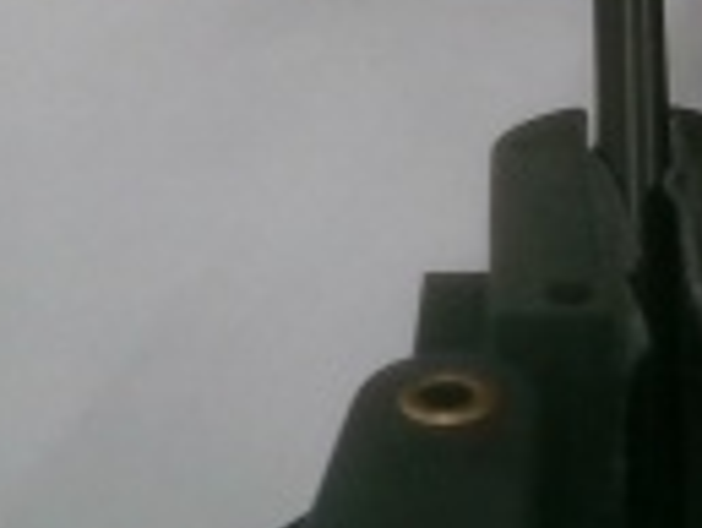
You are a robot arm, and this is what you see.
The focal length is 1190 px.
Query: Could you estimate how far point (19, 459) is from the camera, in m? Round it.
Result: Around 0.19m.
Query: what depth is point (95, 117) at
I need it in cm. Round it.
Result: Around 25cm.
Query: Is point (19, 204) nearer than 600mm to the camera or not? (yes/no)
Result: Yes.
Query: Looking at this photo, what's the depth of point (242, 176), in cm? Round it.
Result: 24cm or so.
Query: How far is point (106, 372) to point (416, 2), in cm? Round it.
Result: That's roughly 13cm.
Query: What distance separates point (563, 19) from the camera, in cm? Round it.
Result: Depth: 29cm.
